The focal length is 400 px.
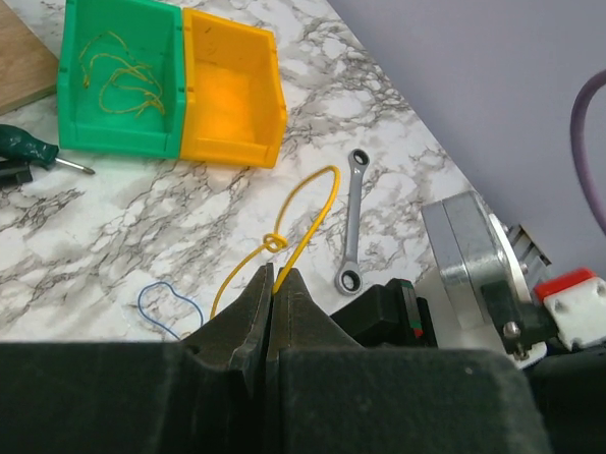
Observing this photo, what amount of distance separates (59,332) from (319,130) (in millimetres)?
426

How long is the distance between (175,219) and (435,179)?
0.442m

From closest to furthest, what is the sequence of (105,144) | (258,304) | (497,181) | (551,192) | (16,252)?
(258,304), (16,252), (105,144), (551,192), (497,181)

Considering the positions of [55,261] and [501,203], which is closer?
[55,261]

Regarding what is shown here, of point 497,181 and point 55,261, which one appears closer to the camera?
point 55,261

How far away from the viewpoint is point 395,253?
58.5 centimetres

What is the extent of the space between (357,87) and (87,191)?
0.466m

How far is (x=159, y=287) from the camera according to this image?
0.422 m

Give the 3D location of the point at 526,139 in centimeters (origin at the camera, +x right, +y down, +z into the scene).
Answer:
(36.3, -14.2, 64.8)

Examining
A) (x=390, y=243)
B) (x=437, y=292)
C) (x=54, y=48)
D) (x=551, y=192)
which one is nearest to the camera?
(x=437, y=292)

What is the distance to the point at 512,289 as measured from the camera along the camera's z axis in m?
0.136

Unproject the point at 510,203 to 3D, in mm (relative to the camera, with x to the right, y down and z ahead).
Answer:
(373, -43, 718)

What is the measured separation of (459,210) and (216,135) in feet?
1.365

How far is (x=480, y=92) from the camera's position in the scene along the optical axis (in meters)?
0.659

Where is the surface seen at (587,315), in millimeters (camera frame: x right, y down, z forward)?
(91, 28, 128)

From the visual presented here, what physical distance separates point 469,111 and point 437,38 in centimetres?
13.4

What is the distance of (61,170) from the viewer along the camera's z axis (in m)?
0.421

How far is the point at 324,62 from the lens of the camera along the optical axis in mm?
671

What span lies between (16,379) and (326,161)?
1.884ft

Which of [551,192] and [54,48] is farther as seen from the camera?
[551,192]

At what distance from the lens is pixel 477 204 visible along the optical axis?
0.156 metres

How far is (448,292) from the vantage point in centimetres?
14.5

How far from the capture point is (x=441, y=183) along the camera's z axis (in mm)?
689
